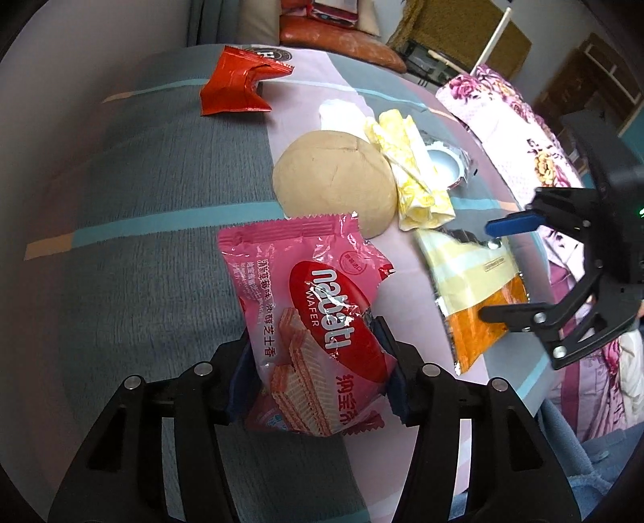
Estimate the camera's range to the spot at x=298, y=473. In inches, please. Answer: Looks like 3.8 in.
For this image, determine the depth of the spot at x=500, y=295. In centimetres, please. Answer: Around 15.9 cm.
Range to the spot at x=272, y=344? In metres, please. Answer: About 0.090 m from the camera.
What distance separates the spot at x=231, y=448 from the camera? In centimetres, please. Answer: It's roughly 9.4 cm from the lens.
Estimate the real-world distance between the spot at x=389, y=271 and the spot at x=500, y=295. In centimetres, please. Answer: That's roughly 12.6 cm.
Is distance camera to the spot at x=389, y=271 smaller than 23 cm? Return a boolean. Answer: True
